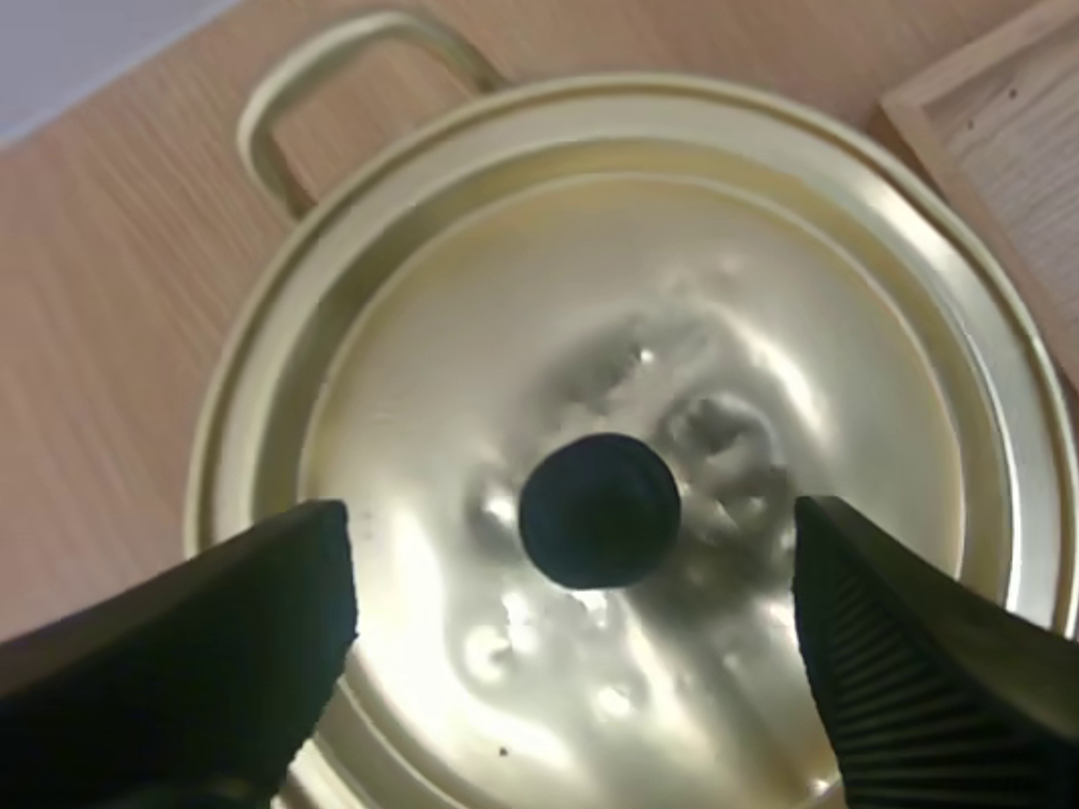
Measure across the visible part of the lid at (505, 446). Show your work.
Physical span ≈ 17.2 cm
Edges: (198, 446), (1069, 446)
Span in the image = 1069 - 198 = 871 px
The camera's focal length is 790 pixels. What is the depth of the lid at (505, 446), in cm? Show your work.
Depth = focal length · physical span / span in the image = 790 · 17.2 / 871 = 15.6 cm
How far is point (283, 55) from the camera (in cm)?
25.1
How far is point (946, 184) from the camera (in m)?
0.20
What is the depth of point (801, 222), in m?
0.16
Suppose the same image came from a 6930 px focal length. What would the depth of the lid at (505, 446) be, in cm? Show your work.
Depth = focal length · physical span / span in the image = 6930 · 17.2 / 871 = 136.8 cm
